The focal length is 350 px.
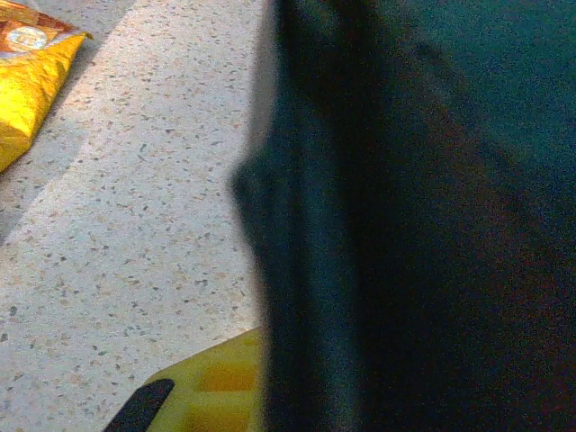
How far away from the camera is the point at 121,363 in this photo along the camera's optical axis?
15.2 cm

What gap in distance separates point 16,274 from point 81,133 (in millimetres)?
87

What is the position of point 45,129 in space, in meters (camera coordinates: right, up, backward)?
(-0.144, 0.051, -0.206)

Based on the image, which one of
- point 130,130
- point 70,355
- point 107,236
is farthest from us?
point 130,130

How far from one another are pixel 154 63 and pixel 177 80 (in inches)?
0.93

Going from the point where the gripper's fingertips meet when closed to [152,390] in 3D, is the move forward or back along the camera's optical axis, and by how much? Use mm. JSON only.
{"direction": "back", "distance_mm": 31}

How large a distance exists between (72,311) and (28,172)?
88 millimetres

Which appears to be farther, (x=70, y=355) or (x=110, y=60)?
(x=110, y=60)

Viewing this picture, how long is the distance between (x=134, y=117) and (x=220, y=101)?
5.4cm

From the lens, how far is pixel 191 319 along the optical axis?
16.2cm

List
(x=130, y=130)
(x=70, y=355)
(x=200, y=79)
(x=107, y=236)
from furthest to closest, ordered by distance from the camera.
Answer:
(x=200, y=79), (x=130, y=130), (x=107, y=236), (x=70, y=355)

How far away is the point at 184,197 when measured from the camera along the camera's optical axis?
0.625 feet

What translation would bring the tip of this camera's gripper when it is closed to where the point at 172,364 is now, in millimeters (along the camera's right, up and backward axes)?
(-52, -31, -60)

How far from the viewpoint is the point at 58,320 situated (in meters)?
0.159

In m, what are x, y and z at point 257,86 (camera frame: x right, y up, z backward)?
(-0.020, 0.084, -0.230)

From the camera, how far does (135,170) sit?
0.645 feet

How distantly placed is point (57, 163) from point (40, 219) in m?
0.035

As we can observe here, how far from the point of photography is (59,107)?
214mm

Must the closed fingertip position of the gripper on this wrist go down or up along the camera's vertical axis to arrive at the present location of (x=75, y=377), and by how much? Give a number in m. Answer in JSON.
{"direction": "down", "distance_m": 0.035}

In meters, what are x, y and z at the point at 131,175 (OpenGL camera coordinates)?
(-0.087, 0.023, -0.195)

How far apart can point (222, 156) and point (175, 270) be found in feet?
0.234

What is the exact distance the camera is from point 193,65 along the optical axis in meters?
0.236

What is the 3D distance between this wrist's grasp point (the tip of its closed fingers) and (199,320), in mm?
82

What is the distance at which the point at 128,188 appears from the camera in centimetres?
19.1

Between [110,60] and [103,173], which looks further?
[110,60]

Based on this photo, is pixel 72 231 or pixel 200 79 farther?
pixel 200 79

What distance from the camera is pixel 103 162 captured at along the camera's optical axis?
0.198 m
